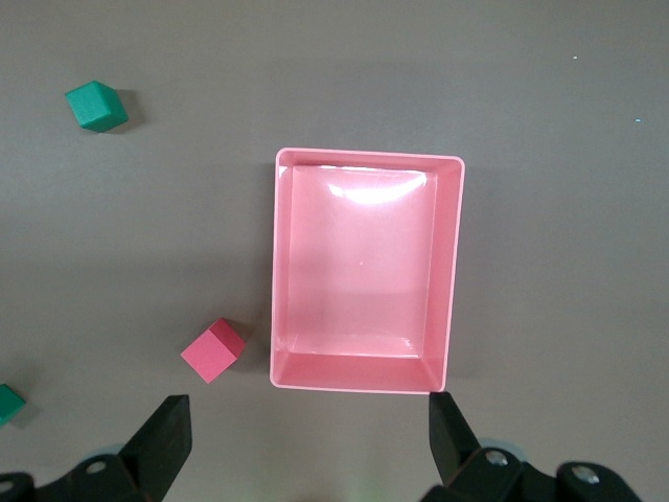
Input: What depth does the camera see the surface at <300, 178> at?
Output: around 60.9 cm
Input: Depth reading at the surface at <25, 51>?
Output: around 58.7 cm
Input: Work out how far the surface at <458, 64> is from the camera's viewpoint.
Output: around 58.5 cm
Input: What is the depth value of the surface at <478, 170>?
Output: around 60.6 cm
Input: Guess how far the surface at <408, 297> is from the lens.
Output: around 63.2 cm
